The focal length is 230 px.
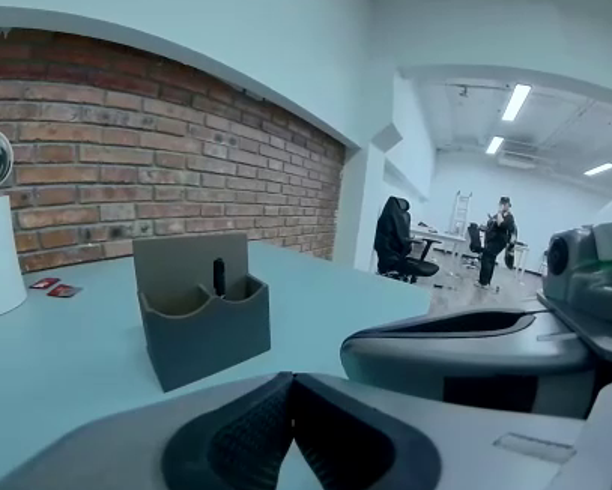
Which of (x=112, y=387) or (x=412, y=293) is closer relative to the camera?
(x=112, y=387)

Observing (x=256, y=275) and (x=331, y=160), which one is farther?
(x=331, y=160)

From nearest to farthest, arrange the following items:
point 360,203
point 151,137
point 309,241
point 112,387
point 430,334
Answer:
point 430,334 → point 112,387 → point 151,137 → point 309,241 → point 360,203

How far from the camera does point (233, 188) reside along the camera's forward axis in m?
0.913

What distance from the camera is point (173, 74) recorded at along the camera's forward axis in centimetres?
59.0

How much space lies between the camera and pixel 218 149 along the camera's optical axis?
81.3cm

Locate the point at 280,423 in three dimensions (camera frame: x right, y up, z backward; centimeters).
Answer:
(-1.0, -7.8, -8.1)

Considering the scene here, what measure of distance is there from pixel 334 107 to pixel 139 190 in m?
1.108

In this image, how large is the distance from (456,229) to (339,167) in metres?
4.790

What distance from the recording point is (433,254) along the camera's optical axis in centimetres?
426.5

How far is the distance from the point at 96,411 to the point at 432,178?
6.185 m

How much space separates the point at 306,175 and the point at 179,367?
1251 mm

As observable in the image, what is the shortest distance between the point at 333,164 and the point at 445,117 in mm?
3896

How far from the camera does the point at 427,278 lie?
3338mm

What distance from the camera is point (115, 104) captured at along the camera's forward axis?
47.3cm

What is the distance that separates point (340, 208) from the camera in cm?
172.6

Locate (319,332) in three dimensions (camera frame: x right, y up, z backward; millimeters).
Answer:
(24, -147, -361)

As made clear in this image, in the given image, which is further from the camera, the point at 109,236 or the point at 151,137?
the point at 151,137

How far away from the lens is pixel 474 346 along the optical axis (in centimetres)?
6.3

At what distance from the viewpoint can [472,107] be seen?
10.485ft

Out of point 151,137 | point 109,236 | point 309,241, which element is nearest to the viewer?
point 109,236

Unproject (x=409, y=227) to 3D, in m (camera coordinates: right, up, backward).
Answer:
(1.207, 0.214, -2.551)

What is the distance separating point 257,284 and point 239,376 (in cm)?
12.2
